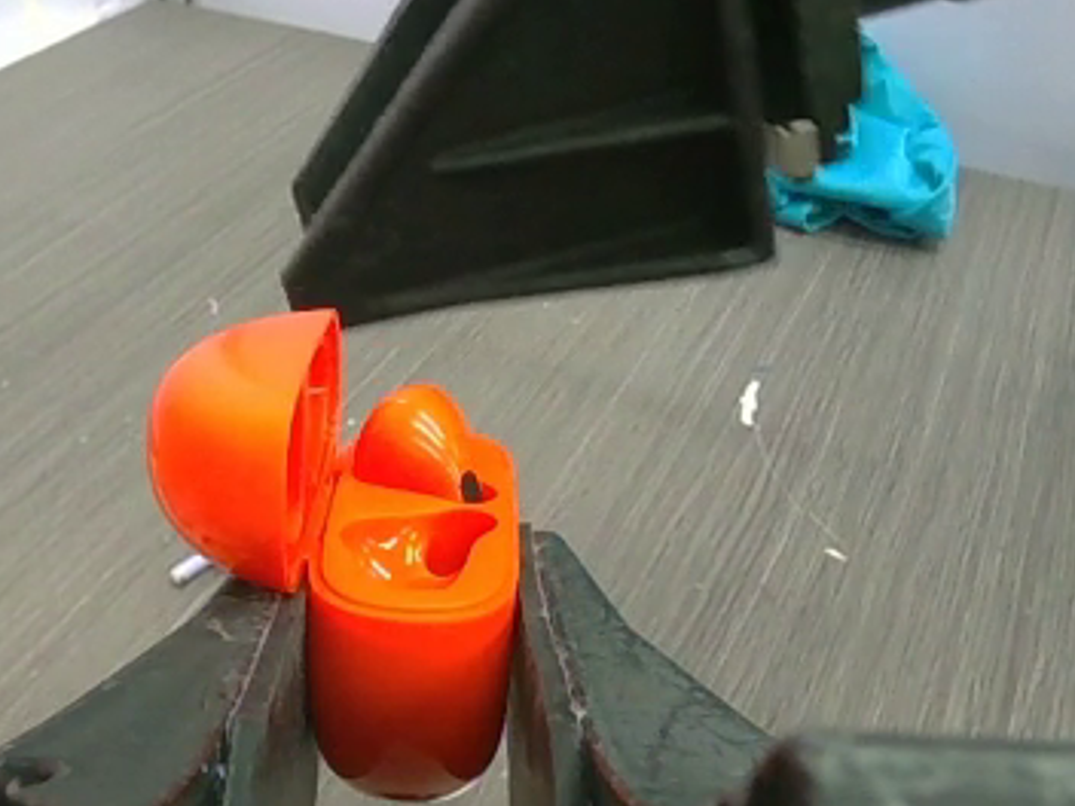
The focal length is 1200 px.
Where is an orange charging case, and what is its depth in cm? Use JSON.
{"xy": [392, 529], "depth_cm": 12.2}
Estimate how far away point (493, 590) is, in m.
0.111
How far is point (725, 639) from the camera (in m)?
0.396
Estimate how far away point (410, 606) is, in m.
0.108
